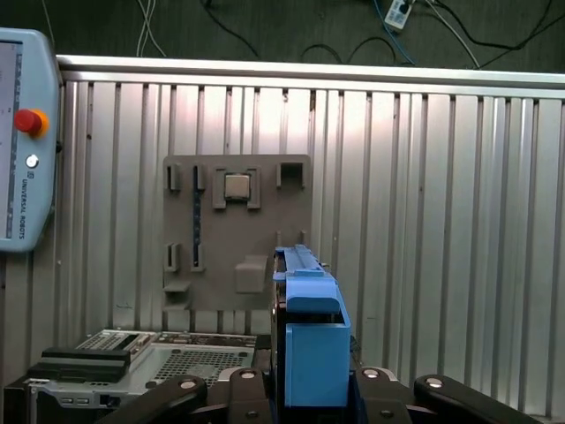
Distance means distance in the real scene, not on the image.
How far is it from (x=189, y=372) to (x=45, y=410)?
5.48 inches

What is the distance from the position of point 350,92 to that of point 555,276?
0.40 meters

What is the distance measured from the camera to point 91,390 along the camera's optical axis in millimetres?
329

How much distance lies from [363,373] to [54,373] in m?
0.36

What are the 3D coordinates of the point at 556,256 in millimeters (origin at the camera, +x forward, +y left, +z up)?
(499, -398, -58)

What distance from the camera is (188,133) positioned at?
1.643 ft

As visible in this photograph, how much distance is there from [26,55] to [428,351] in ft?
2.26

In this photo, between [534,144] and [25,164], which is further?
[534,144]

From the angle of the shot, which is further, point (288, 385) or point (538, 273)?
point (538, 273)

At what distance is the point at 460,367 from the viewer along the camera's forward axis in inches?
19.71

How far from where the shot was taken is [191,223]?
492mm

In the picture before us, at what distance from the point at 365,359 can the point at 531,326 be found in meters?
0.25

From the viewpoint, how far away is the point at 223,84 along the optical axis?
19.67 inches

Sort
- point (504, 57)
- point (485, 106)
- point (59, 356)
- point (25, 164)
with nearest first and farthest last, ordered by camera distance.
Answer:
point (59, 356) < point (25, 164) < point (485, 106) < point (504, 57)

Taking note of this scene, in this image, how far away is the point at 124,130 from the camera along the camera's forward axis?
0.50 metres

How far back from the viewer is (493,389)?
19.74 inches

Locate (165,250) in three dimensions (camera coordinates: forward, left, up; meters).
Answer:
(0.473, 0.155, -0.046)

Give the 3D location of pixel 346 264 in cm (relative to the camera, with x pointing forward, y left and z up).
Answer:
(50.1, -9.4, -6.9)

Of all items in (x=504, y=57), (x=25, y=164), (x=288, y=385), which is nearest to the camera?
(x=288, y=385)

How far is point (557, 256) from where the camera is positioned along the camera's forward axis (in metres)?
0.50

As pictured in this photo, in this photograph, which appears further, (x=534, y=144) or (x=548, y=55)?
(x=548, y=55)

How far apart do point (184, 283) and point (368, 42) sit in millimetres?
1228

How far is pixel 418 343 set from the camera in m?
0.50
